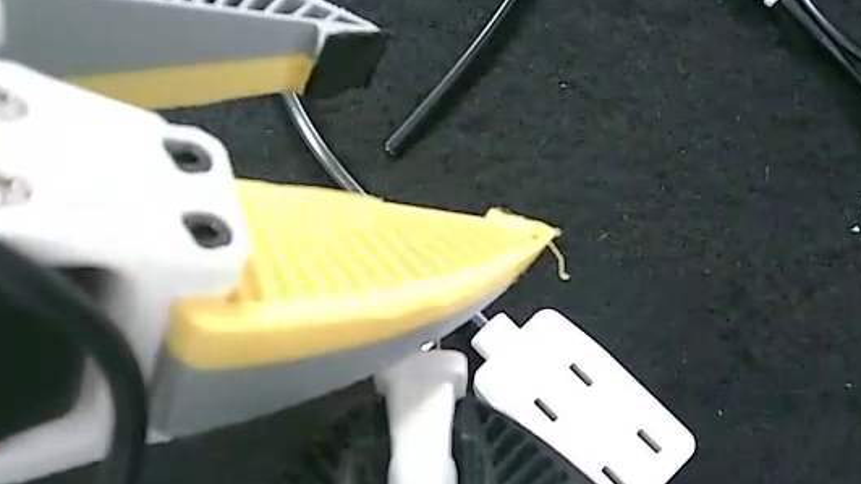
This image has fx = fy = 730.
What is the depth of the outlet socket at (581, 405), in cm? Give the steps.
True span: about 5.7 cm
Edges: (483, 327), (671, 477)
Span in pixels = sqrt((671 - 483)^2 + (477 - 327)^2) = 241 px
Depth = focal length * true span / span in pixels = 730 * 5.7 / 241 = 17.3 cm
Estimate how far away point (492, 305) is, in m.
0.195
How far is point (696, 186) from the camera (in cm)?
20.5
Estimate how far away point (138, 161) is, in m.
0.073
